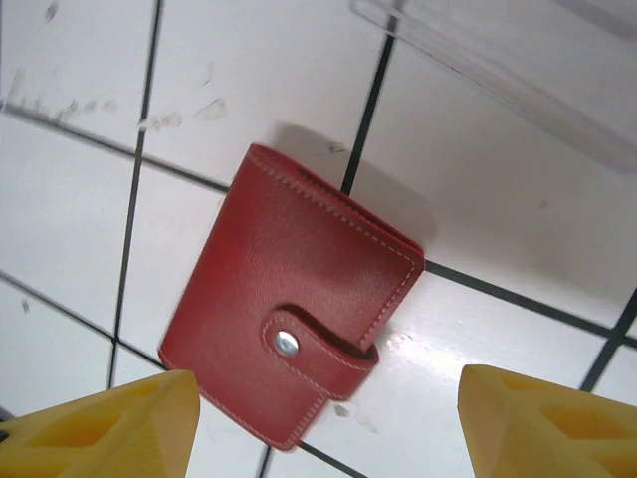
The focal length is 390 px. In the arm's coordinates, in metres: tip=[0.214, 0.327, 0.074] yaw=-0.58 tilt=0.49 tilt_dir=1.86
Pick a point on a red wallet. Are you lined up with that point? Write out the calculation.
Red wallet: at (290, 329)
Going straight down, the gripper lands at: (375, 324)
Offset right in the picture ≈ -0.029 m
Offset up in the picture ≈ -0.003 m
Picture right, in the arm's axes = (cos(yaw), sin(yaw)) = (cos(-0.58), sin(-0.58)) = (0.836, -0.548)
Picture up, in the arm's axes = (-sin(yaw), cos(yaw)) = (0.548, 0.836)
Move = offset right × picture right + offset up × picture up = -0.029 × (0.836, -0.548) + (-0.003) × (0.548, 0.836) = (-0.026, 0.013) m
Target = tip + move = (0.214, 0.327) + (-0.026, 0.013) = (0.188, 0.340) m
Distance to move = √((-0.026)² + 0.013²) = 0.029 m
Lined up (within 0.02 m)? 0.029 ≥ 0.02, so no
